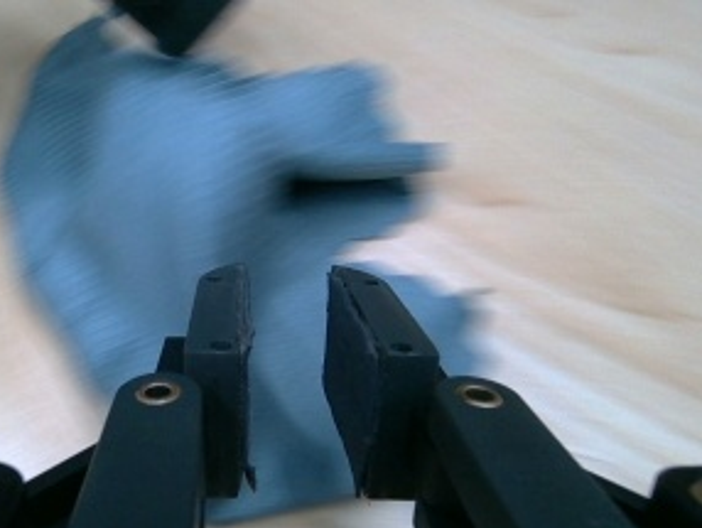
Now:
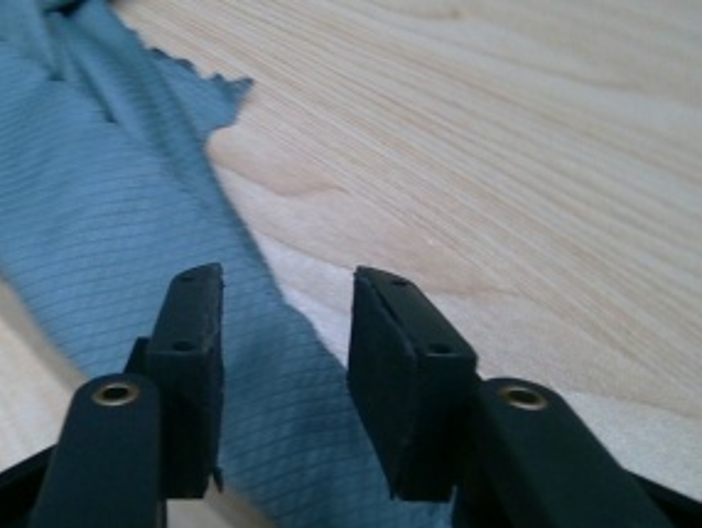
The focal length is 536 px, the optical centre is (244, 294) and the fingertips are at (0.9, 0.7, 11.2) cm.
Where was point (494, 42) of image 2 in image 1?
[674, 83]
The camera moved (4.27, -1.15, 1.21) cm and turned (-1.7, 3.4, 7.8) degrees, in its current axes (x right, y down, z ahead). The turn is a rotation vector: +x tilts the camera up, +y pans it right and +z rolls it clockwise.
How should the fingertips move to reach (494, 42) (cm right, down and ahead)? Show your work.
Same point in image 1: (674, 83)
Lens distortion: small
With the camera's turn undone = (674, 83) rotated by (1.7, -3.4, -7.8) degrees = (597, 21)
Disparity in x = 597 - 494 = 103 px
Pixels from centre = 597 - 244 = 353 px
Depth = (focal length * move right - pixels from centre * move ahead) / disparity = (536 * 4.27 - 353 * 1.21) / 103 = (2288.72 - 427.13) / 103 = 1861.59 / 103 = 18.1 cm
Right of the camera = (x - centre x) * depth / focal length = (494 - 244) * 18.1 / 536 = 8.4 cm
Down from the camera = (y - centre y) * depth / focal length = (42 - 294) * 18.1 / 536 = -8.5 cm
Offset = (right, down, depth) - fingertips = (8.4, -8.5, 18.1) - (0.9, 0.7, 11.2) = (7.5, -9.2, 6.9) cm
Between the fingers? no
